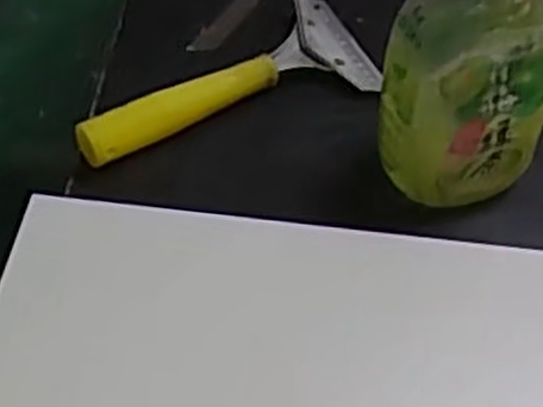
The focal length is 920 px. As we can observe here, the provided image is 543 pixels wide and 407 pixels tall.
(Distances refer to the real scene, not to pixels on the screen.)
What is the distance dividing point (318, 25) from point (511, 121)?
19.1cm

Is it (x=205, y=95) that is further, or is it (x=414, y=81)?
(x=205, y=95)

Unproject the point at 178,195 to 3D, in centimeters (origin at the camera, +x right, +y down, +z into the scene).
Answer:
(-5.9, -0.5, 58.0)

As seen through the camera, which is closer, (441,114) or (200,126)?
(441,114)

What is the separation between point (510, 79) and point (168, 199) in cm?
21.7

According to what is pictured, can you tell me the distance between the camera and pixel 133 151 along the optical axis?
0.585 metres

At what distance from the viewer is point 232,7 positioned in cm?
69.7

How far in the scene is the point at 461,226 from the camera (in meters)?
0.581

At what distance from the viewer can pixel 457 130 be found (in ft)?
1.692

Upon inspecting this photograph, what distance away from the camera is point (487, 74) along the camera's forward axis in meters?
0.504

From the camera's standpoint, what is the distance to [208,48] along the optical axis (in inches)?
25.89

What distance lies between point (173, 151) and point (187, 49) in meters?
0.095

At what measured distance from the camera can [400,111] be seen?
0.526m

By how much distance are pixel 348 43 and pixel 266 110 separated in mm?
85

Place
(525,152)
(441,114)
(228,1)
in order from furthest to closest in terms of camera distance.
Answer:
(228,1)
(525,152)
(441,114)

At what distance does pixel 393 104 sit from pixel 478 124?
4.9cm

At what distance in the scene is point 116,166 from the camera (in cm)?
58.4

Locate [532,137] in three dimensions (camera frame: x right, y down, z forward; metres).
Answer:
(0.155, -0.039, 0.550)

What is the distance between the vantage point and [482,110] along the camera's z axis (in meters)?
0.514

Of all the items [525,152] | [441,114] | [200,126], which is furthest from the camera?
[200,126]

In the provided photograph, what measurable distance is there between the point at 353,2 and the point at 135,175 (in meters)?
0.235

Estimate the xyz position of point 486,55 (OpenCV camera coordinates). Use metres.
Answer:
(0.112, -0.077, 0.483)

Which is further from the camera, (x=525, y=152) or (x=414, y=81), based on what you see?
(x=525, y=152)
